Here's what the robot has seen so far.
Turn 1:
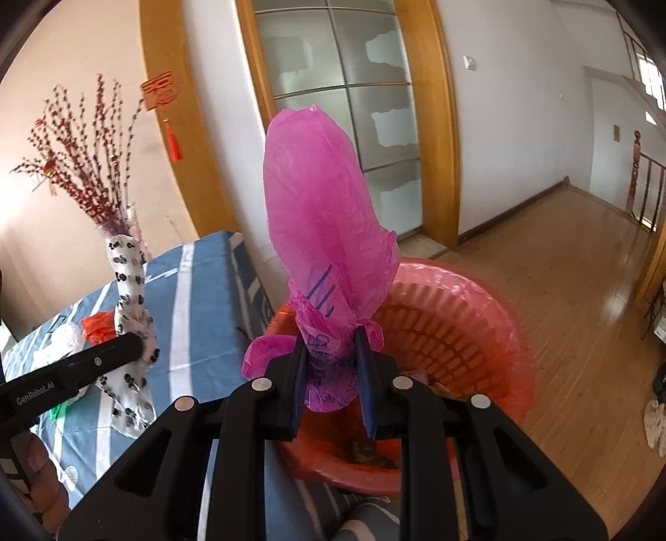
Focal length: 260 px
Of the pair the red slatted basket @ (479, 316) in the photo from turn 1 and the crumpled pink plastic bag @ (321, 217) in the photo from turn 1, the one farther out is the red slatted basket.
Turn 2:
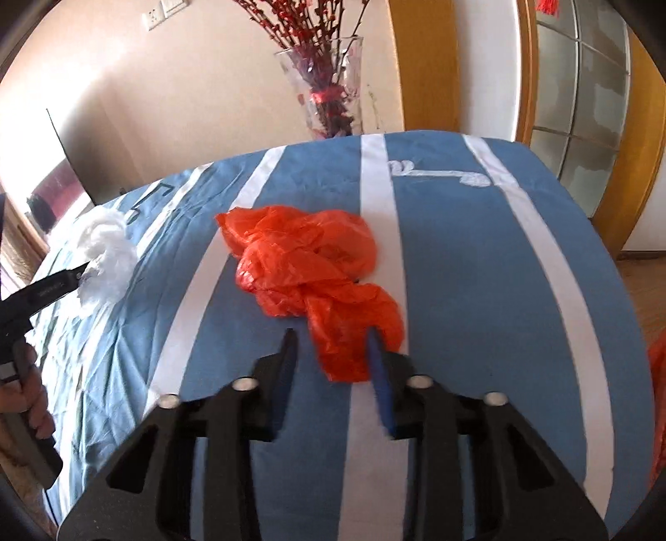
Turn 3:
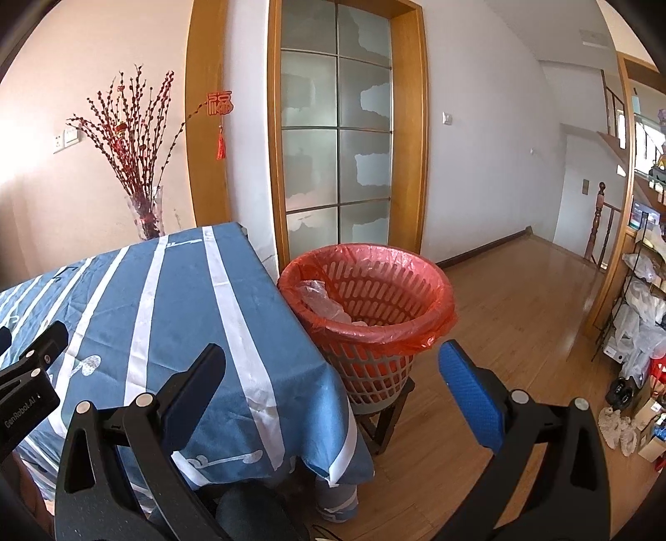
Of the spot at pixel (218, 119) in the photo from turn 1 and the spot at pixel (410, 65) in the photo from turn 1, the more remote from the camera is the spot at pixel (410, 65) in the photo from turn 1.
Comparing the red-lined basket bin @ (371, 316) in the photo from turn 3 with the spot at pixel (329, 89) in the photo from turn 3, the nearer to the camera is the red-lined basket bin @ (371, 316) in the photo from turn 3.
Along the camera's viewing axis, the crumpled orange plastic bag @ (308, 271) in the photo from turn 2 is 13.2 cm out.
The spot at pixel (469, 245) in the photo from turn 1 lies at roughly 159.5 cm from the camera.
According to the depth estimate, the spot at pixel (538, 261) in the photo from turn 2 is 13.7 cm from the camera.
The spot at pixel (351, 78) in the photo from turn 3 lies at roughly 130.6 cm from the camera.
